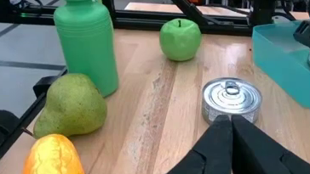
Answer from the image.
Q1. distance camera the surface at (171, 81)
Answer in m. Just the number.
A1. 0.477

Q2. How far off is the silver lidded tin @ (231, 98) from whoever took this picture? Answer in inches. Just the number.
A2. 14.8

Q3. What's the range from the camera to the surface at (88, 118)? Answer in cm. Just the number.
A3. 35.7

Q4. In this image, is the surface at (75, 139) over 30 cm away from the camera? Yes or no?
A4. Yes.

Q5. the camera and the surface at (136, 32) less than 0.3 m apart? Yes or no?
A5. No.

